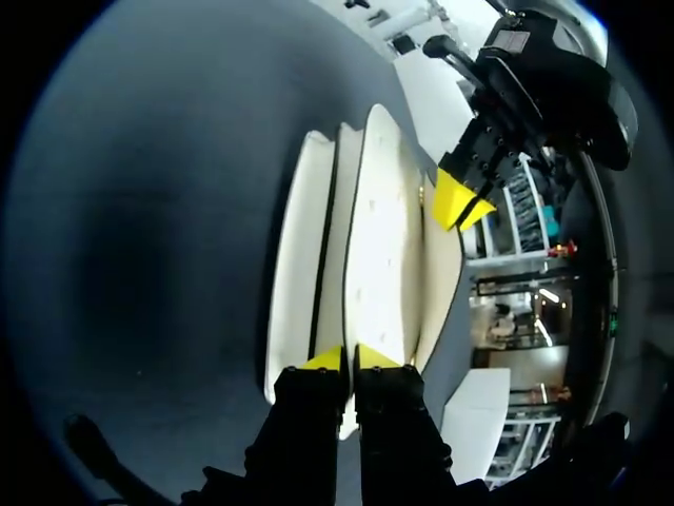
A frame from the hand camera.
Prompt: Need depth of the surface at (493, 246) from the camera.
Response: 83.3 in

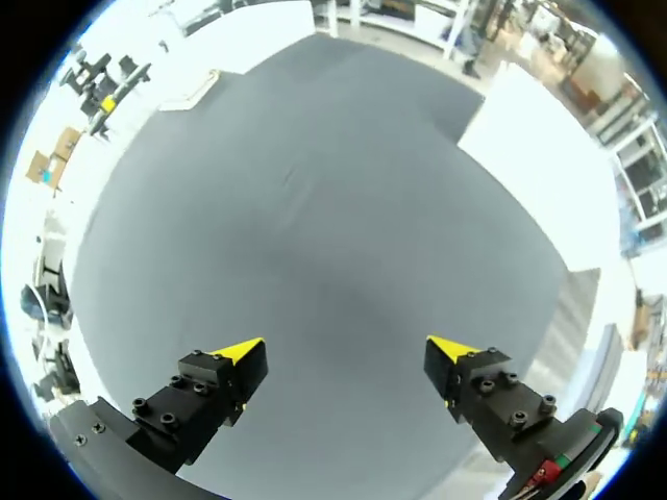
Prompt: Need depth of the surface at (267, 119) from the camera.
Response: 14.1 in

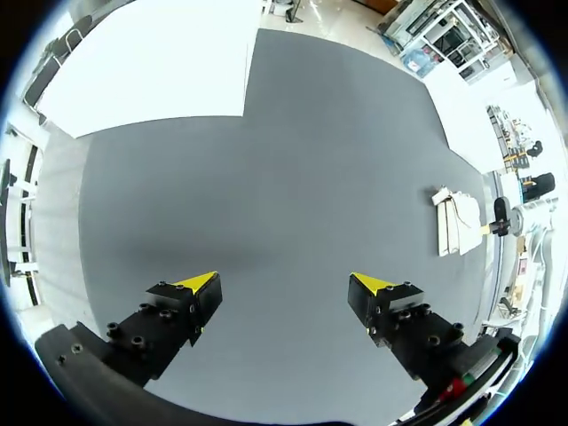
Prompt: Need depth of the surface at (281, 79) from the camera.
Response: 11.1 in

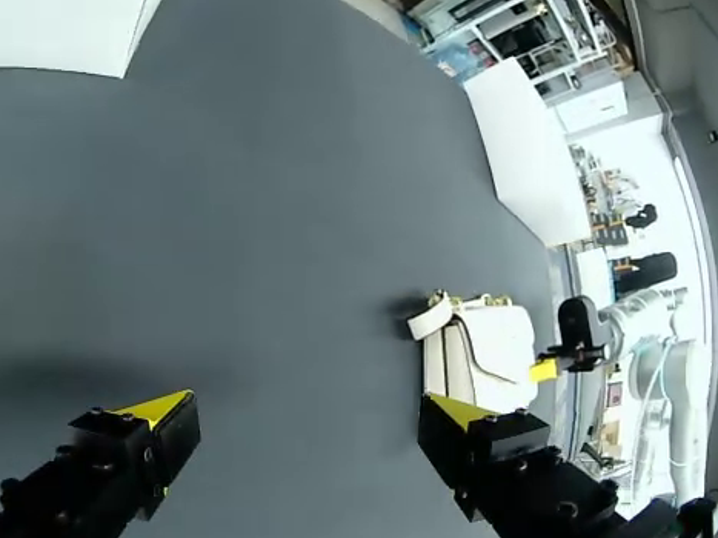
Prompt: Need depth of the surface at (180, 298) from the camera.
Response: 6.8 in

